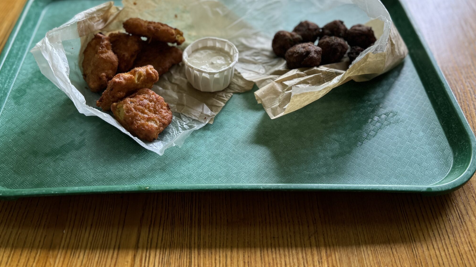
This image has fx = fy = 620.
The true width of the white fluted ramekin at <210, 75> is 5.2 centimetres.
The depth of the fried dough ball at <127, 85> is 53.7 centimetres.
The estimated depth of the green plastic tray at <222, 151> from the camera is 50.8 centimetres.
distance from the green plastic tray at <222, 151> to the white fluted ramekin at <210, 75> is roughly 7.9 centimetres
